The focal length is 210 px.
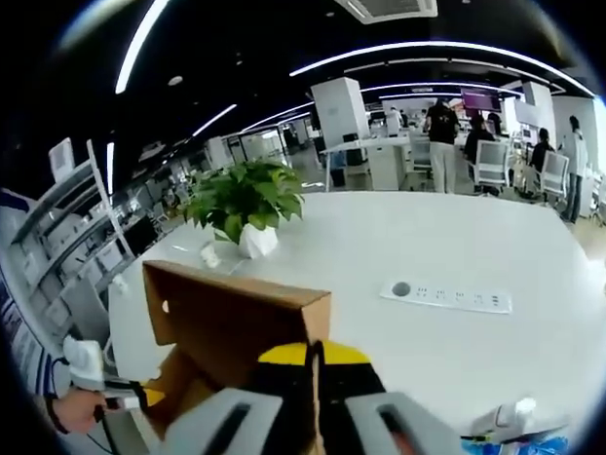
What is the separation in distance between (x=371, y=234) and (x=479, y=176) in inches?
85.97

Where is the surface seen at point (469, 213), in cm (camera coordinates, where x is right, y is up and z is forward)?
(58.0, 6.4, 55.0)

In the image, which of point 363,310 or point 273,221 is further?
point 273,221

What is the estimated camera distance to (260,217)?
1.793 feet

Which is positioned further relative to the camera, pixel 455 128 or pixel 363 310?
pixel 455 128

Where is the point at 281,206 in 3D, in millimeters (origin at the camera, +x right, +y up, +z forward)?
(-63, 62, 586)

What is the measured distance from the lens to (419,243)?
50.2 centimetres

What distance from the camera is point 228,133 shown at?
221.70 inches

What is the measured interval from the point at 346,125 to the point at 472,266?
17.307 ft

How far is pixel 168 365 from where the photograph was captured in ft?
0.818

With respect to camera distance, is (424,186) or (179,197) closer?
(424,186)

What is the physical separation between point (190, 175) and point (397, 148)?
5.546 m

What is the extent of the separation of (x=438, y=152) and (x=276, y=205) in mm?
2455

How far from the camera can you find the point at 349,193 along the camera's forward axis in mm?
996

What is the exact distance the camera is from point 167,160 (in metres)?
4.927

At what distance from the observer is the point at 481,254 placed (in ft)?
1.231

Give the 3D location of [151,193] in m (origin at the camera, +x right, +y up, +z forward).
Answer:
(-4.413, 1.099, 4.755)

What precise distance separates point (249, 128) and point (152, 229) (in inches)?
187.10

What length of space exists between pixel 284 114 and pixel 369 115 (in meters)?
2.544

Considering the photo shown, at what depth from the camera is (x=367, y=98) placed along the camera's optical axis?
523.0cm

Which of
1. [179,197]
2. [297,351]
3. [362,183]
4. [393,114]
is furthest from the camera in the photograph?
[179,197]

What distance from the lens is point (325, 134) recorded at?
5.243 metres

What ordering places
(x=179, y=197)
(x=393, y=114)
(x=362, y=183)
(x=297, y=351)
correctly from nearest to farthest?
(x=297, y=351) → (x=362, y=183) → (x=393, y=114) → (x=179, y=197)
